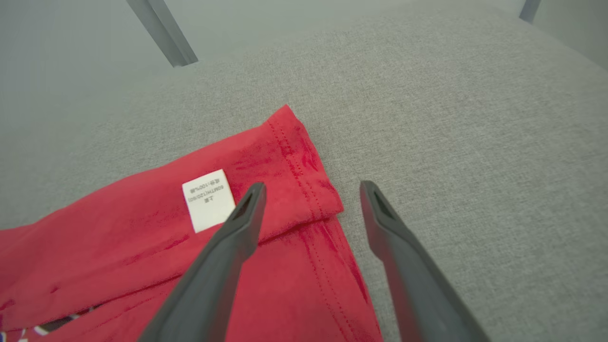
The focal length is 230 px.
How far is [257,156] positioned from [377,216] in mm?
105

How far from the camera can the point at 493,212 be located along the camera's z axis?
13.5 centimetres

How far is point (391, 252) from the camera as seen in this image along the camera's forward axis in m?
0.073

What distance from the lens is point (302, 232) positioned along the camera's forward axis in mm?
144

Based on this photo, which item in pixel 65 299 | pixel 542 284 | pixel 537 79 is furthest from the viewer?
pixel 537 79

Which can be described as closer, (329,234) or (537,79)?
(329,234)

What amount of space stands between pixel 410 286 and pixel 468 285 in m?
0.084

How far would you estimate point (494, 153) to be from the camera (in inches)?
6.10

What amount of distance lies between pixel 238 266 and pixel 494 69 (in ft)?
0.846

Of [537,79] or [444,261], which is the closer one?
[444,261]

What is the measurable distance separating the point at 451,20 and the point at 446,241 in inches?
10.61

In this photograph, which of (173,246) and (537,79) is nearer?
(173,246)

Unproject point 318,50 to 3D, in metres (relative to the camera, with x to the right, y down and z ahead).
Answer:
(0.017, -0.138, 0.269)

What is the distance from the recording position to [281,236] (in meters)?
0.145

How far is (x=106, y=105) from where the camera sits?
0.297 meters

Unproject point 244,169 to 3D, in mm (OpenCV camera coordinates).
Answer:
(-42, -1, 164)

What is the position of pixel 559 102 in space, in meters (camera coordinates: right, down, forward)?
(0.196, -0.052, 0.171)

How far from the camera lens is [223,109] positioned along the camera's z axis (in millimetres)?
231

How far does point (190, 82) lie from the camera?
0.284 metres

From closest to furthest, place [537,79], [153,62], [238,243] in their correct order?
[238,243] → [537,79] → [153,62]

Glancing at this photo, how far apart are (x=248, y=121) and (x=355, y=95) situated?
10.0 centimetres

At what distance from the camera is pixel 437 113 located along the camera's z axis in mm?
183

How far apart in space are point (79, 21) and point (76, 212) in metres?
0.619
